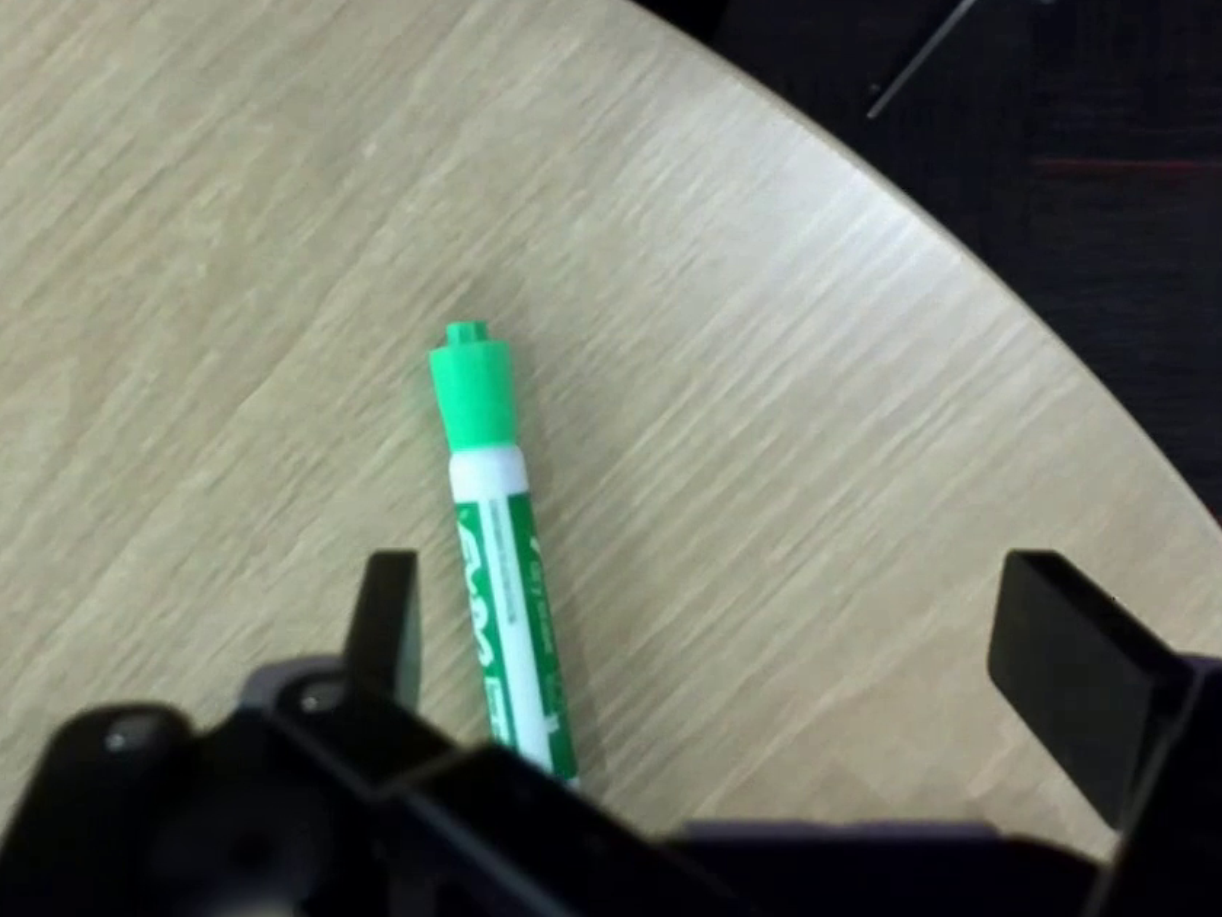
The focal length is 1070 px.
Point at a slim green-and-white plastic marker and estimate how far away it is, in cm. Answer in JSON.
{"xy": [508, 569], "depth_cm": 22.1}
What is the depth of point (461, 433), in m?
0.222
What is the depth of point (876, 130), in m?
0.960
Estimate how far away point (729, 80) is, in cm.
23.5
